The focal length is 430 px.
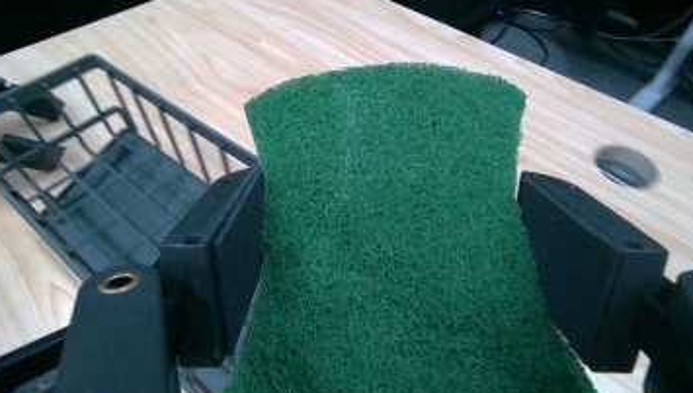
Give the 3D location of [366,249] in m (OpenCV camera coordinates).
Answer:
(0.004, 0.010, 0.084)

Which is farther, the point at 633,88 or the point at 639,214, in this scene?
the point at 633,88

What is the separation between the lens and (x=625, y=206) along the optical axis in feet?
1.052

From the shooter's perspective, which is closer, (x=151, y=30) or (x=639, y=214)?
(x=639, y=214)

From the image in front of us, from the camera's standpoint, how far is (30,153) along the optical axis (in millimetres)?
287

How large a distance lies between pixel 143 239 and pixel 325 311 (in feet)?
0.726

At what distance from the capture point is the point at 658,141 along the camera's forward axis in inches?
14.45

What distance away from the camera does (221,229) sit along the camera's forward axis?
73 mm

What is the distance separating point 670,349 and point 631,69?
1.867 m

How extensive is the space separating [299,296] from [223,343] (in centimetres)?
1.7

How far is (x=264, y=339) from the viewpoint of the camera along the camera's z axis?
8.4 centimetres

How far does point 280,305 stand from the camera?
3.36 inches

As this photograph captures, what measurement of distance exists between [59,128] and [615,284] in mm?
443

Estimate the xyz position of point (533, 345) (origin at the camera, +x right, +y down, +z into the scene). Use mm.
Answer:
(35, 27, 78)

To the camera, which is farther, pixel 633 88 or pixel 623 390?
pixel 633 88

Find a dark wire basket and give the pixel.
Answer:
(88,176)

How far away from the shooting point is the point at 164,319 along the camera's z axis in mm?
58

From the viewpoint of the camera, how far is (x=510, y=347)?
0.077m
